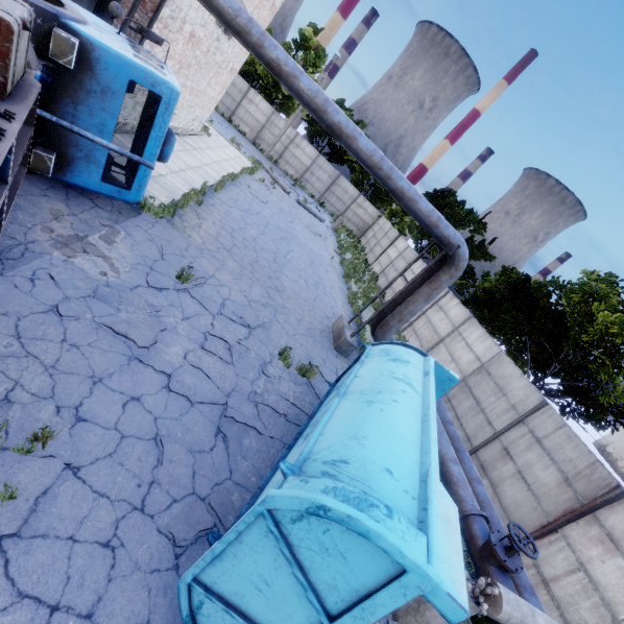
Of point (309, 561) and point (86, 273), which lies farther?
point (86, 273)

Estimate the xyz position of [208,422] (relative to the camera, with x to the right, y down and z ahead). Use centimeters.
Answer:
(-177, 187, 573)

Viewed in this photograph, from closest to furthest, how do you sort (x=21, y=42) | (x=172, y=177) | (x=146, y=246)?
(x=21, y=42)
(x=146, y=246)
(x=172, y=177)

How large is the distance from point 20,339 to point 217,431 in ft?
10.2

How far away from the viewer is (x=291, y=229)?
1937cm

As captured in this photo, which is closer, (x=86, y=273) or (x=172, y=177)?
(x=86, y=273)

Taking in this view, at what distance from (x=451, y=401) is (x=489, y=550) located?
7.32 metres

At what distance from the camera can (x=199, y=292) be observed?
824cm

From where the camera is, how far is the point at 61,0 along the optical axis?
19.5 ft

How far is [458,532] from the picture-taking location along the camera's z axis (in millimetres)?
3161

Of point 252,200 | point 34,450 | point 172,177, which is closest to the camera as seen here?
point 34,450

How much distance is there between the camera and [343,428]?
4.20 m

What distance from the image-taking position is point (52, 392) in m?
4.32

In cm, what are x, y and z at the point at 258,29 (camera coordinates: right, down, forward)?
(-126, -662, 767)

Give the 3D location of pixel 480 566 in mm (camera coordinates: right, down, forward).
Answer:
(3312, 4982, 6691)

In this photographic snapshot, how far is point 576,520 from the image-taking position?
8.38 m

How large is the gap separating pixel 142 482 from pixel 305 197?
94.9ft

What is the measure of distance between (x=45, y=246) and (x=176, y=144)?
11693 millimetres

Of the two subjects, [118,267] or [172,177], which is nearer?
[118,267]

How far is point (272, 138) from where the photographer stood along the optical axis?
107 feet

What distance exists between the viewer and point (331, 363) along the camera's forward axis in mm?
10629

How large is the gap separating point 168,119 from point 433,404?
7670mm

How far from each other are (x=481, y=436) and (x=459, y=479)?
13.6 ft
